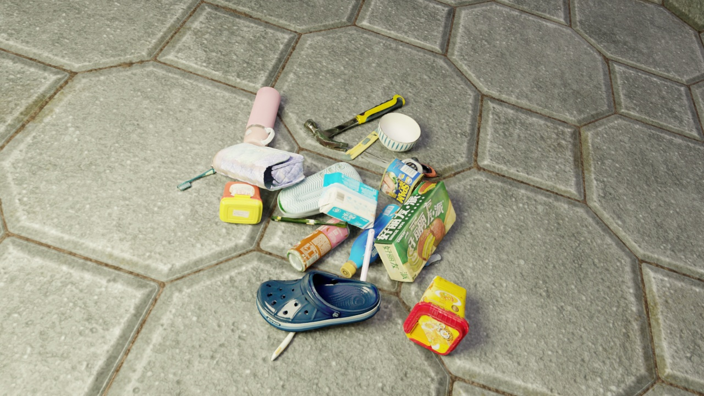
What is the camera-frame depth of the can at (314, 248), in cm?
111.8
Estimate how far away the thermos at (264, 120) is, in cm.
129.5
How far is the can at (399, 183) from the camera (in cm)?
125.0
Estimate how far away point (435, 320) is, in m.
0.996
